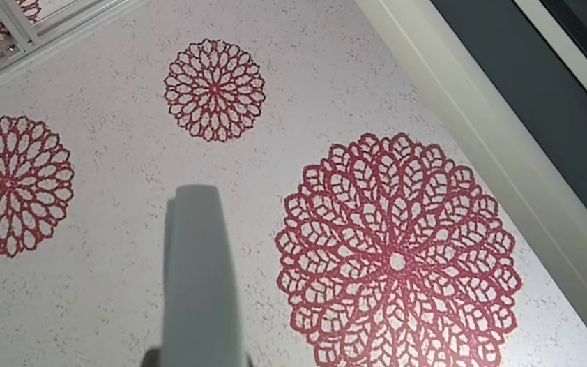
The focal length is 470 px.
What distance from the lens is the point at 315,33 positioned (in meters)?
0.823

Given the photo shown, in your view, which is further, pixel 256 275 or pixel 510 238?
pixel 510 238

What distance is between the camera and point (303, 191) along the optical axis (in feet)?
2.582

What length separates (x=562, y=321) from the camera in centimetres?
86.2

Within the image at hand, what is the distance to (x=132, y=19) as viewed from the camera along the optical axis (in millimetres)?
747

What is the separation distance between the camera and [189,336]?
0.076 metres

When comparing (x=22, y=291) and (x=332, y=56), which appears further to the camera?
(x=332, y=56)

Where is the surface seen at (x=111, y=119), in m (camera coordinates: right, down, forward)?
(-0.300, -0.096, 0.723)

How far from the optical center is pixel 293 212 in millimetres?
779

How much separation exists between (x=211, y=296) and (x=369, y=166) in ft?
2.461

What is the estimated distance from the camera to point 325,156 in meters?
0.802

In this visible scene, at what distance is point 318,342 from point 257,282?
12.0 centimetres

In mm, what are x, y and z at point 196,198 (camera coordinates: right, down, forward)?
(-21, 3, 97)

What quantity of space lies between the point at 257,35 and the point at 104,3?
26.7 centimetres

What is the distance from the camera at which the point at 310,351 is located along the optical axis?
763 millimetres

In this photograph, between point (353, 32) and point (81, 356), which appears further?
point (353, 32)

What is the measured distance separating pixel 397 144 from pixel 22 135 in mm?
618

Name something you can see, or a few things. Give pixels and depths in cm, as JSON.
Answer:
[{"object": "pale grey phone case", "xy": [202, 343], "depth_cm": 7.6}]
